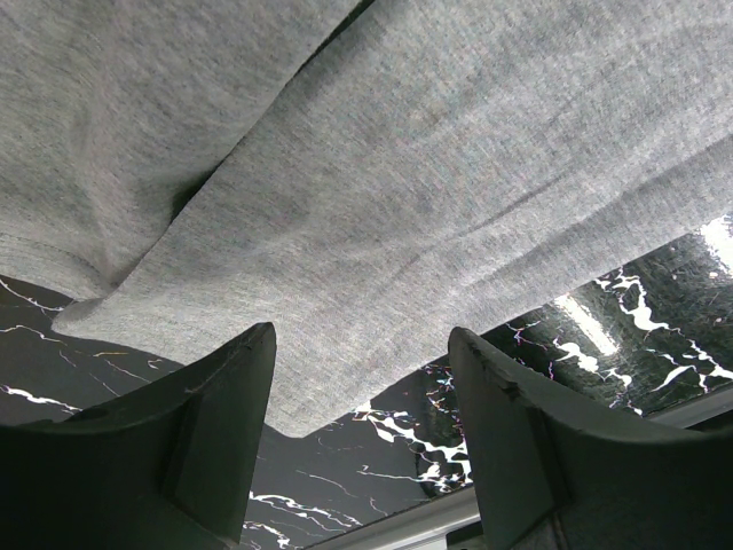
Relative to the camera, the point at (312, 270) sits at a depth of 0.173 m.
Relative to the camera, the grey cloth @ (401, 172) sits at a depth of 0.148 m.
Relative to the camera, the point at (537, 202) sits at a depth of 0.154 m.
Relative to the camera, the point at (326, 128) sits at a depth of 0.126 m.
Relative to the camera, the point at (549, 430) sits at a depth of 0.072 m.
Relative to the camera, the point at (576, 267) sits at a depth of 0.170 m.
